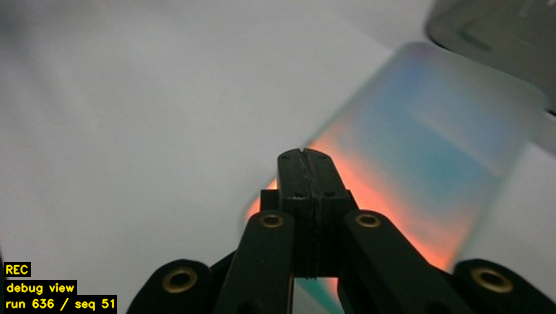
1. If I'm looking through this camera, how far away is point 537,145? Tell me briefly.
Roughly 138 millimetres from the viewpoint.
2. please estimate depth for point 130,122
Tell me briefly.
156 millimetres, roughly.
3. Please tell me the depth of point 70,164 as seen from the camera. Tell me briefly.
Estimated at 145 millimetres.
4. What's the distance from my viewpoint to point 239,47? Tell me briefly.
Depth: 180 millimetres.
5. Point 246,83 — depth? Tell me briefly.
It's about 165 millimetres away.
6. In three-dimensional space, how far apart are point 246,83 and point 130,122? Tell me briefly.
~66 millimetres
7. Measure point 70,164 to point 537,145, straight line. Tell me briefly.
About 228 millimetres.
